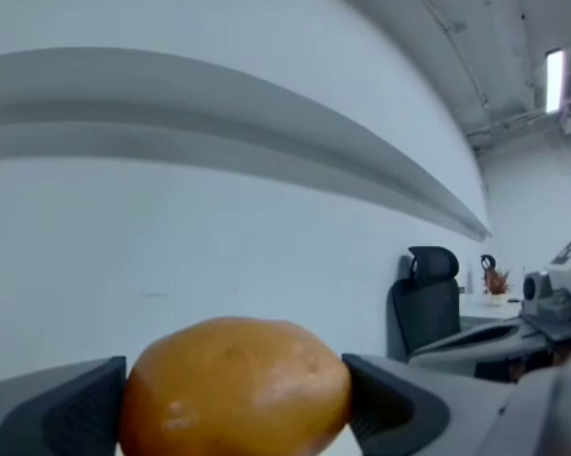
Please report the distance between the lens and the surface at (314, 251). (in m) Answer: 0.614
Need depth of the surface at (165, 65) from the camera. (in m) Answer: 0.314
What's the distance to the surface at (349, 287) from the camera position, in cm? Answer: 68.2
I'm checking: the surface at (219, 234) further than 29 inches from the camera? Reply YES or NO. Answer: NO.
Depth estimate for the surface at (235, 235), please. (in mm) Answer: 475
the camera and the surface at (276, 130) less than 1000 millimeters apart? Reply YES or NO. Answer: YES.
